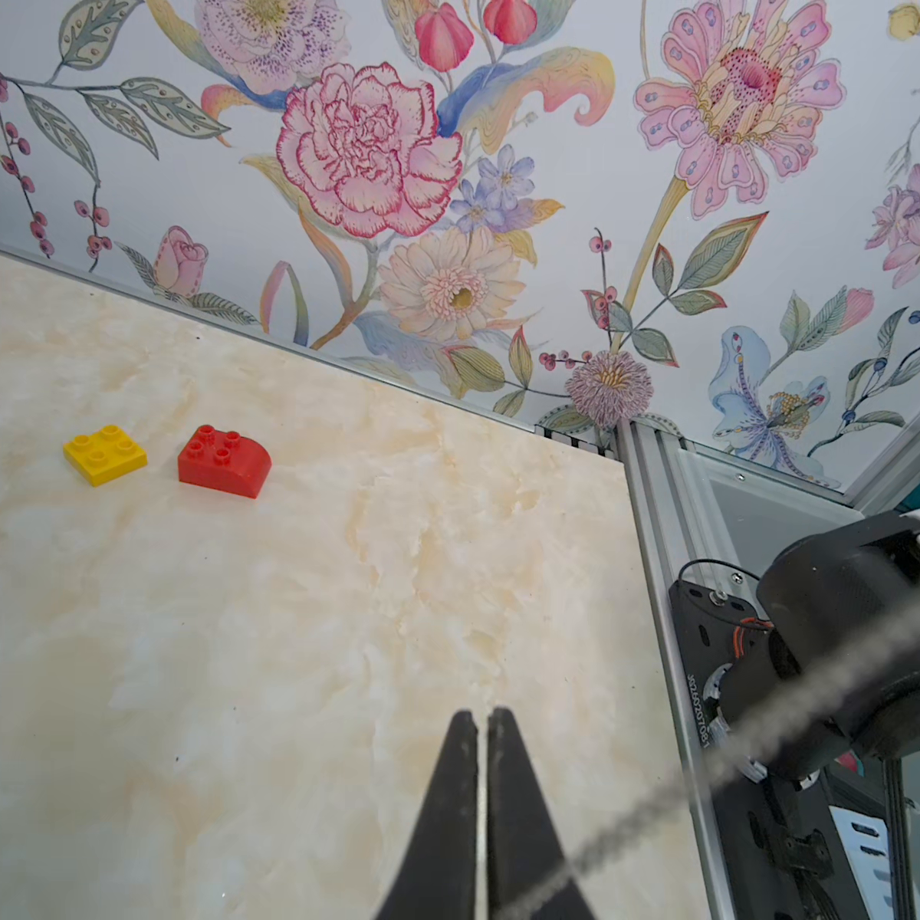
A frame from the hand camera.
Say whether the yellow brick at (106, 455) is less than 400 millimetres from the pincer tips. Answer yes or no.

Yes

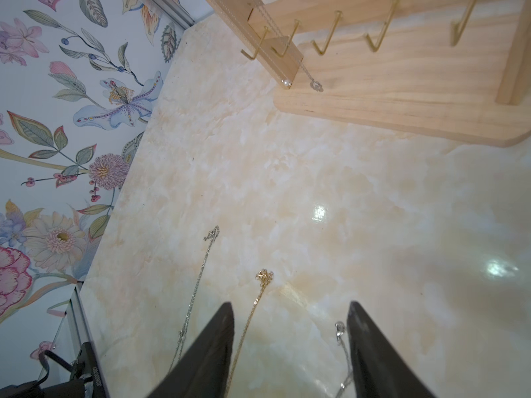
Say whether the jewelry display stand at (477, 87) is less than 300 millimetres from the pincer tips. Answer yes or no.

Yes

